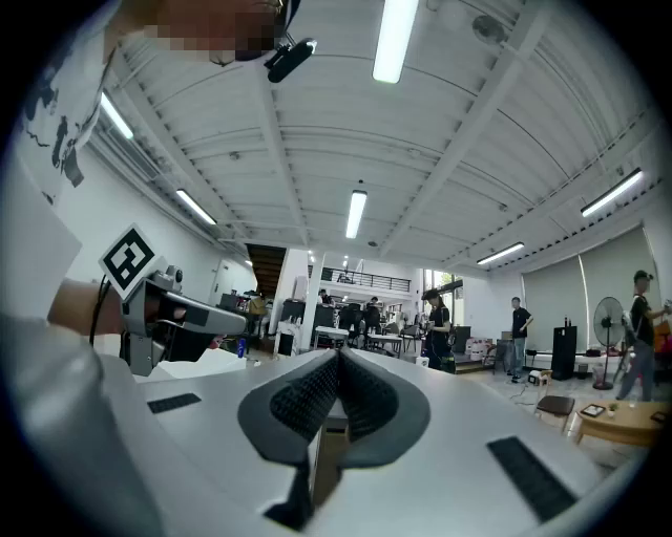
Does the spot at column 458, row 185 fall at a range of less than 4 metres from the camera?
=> Yes
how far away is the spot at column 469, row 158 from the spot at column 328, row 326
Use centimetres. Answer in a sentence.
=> A string stretched from the spot at column 328, row 326 to the spot at column 469, row 158 would measure 434.8 centimetres.
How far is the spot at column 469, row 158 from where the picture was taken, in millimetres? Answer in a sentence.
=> The spot at column 469, row 158 has a depth from the camera of 1375 millimetres.
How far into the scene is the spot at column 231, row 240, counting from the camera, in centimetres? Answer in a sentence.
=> Along the camera's viewing axis, the spot at column 231, row 240 is 427.2 centimetres out.
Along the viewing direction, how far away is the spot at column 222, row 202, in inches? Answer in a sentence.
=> From the viewpoint of this photo, the spot at column 222, row 202 is 116.0 inches away.
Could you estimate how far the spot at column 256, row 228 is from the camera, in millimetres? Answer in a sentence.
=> The spot at column 256, row 228 has a depth from the camera of 4049 millimetres.
